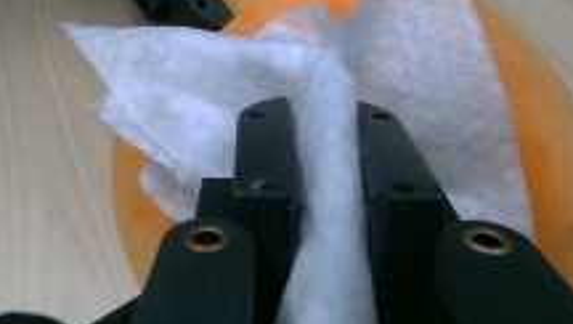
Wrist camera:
Of the two, pixel (439, 25) and pixel (401, 211), which one is farther back? Reply in plain English. Pixel (439, 25) is further away.
What's the distance to the white wipe at (330, 104) from the camera position? [millimeters] Reply in plain English. The white wipe at (330, 104) sits about 92 mm away.
Let me know the depth of pixel (38, 282). [millimeters] Reply in plain English. I'd say 196 mm.
How far is pixel (417, 22) from me, looking through this camera? [millimeters] Reply in plain English. That's 105 mm.
